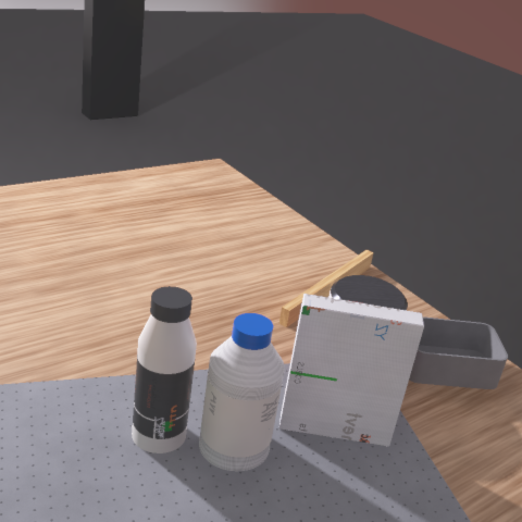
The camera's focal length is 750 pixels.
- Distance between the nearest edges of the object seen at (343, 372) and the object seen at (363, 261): 14.2 centimetres
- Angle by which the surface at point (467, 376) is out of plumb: 0 deg
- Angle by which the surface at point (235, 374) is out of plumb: 34 deg
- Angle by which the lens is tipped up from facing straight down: 61 deg
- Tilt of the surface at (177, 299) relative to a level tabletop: 0 deg
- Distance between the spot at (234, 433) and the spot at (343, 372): 10.2 centimetres
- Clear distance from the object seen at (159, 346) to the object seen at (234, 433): 1.1 centimetres
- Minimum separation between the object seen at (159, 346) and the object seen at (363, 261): 19.0 centimetres
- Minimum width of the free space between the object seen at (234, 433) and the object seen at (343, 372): 1.5 centimetres
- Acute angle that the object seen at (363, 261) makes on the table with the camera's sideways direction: 54 deg
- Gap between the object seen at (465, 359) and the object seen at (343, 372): 8.9 centimetres
